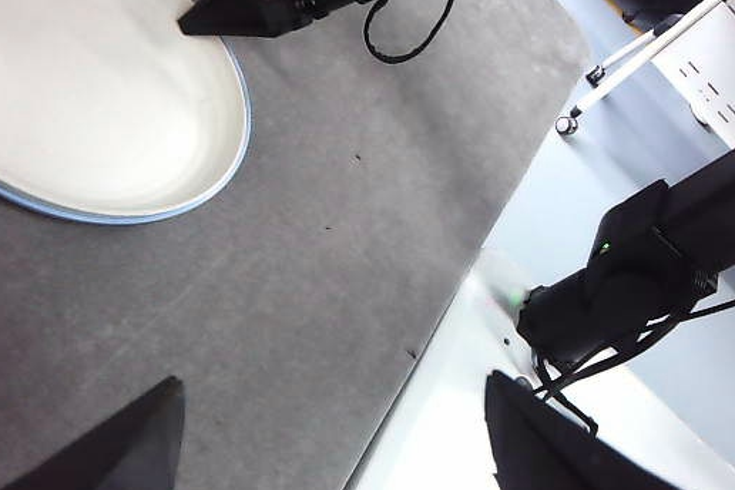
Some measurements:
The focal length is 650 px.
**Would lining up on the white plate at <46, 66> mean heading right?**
No.

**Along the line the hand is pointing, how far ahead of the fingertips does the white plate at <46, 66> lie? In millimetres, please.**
289 mm.

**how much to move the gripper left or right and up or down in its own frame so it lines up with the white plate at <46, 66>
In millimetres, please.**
172 mm left, 31 mm up.

